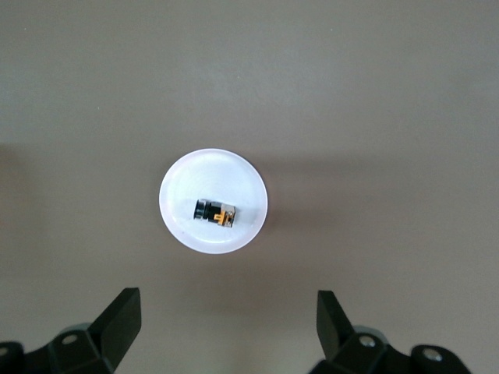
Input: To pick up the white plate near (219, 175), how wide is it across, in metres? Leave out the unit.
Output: 0.183
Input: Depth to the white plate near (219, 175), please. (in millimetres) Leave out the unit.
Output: 509
